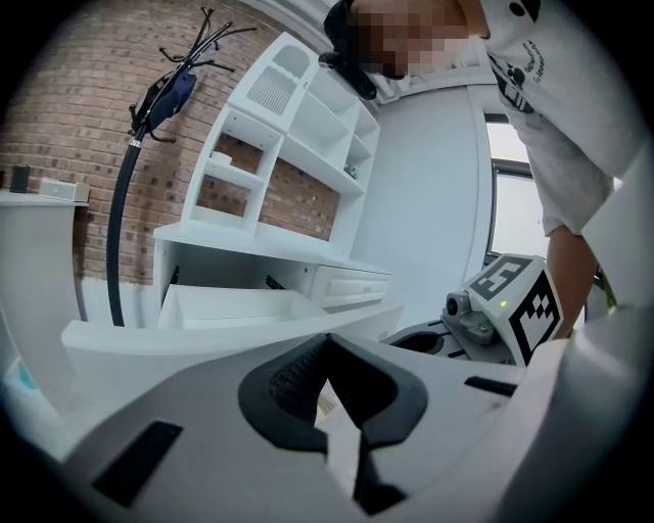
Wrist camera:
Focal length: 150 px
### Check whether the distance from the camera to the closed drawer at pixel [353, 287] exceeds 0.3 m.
Yes.

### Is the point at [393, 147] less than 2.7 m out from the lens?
Yes.

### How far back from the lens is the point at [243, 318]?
It's 0.373 m away.

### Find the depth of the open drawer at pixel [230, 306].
0.346 m or so.

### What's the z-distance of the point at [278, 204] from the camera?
Estimated at 1.008 m.

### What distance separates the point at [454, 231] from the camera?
It's about 0.945 m away.

